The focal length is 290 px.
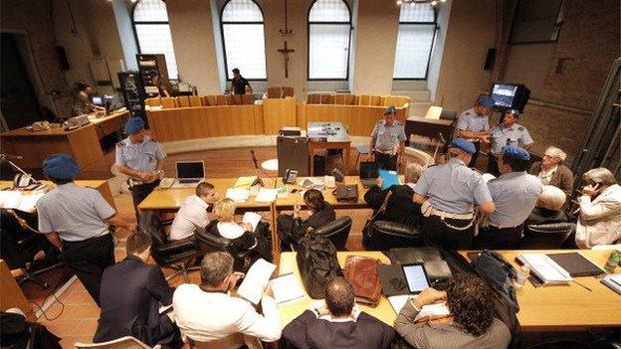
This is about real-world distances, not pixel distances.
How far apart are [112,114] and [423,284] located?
8.53m

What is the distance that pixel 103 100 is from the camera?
8.52 m

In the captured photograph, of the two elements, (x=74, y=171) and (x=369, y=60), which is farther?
(x=369, y=60)

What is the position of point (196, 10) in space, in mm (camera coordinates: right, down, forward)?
(-3480, -5014, 8945)

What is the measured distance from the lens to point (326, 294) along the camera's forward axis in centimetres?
169

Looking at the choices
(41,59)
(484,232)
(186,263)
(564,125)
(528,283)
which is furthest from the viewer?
(41,59)

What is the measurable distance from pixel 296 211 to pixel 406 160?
451 centimetres

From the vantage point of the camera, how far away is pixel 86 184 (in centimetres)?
396

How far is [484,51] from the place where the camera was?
9.49m

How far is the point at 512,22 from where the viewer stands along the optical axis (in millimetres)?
8672

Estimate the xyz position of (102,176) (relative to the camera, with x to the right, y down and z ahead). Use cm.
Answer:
(-443, 4, 622)

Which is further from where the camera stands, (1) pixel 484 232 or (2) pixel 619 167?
(2) pixel 619 167

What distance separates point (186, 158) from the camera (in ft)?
23.5

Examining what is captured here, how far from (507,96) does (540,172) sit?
3.75 m

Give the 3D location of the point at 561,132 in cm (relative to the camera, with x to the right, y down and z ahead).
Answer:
(585, -97, 682)

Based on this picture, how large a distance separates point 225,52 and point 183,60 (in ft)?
5.74

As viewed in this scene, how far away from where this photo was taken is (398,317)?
1.85 metres

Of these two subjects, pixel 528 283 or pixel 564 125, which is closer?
pixel 528 283

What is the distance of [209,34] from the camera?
920cm

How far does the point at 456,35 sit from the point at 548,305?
32.0 ft

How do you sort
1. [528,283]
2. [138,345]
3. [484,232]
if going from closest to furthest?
1. [138,345]
2. [528,283]
3. [484,232]

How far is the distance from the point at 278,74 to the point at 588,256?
965cm

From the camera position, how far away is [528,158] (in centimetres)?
250
